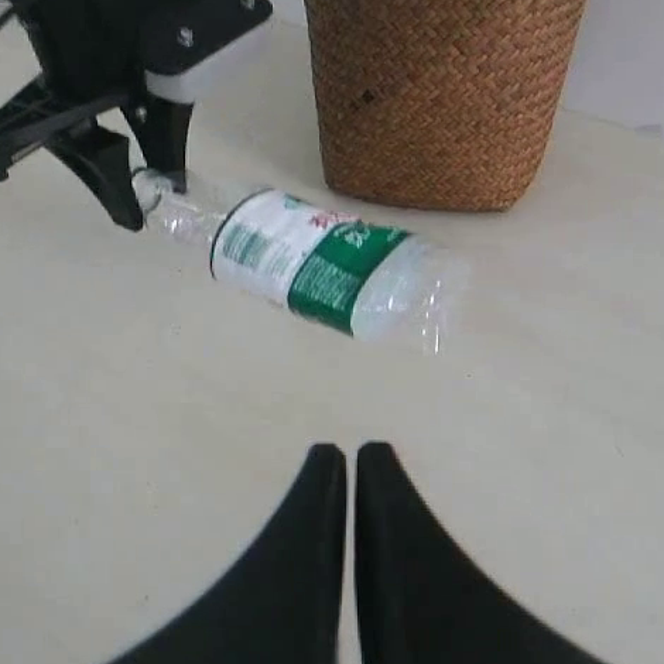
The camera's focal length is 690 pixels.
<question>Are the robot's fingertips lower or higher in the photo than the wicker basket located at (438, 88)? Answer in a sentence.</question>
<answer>The robot's fingertips are lower in the photo.</answer>
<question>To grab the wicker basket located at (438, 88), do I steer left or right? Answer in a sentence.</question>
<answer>The wicker basket located at (438, 88) lies to the gripper's right.</answer>
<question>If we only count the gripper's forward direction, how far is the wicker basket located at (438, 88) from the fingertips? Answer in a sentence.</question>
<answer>The wicker basket located at (438, 88) lies ahead of the gripper tips, along the gripper axis, by 0.413 meters.</answer>
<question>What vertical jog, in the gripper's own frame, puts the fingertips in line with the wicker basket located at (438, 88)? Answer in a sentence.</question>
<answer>For the arm to point straight at the wicker basket located at (438, 88), its up/down shift in the gripper's frame is 0.043 meters up.</answer>
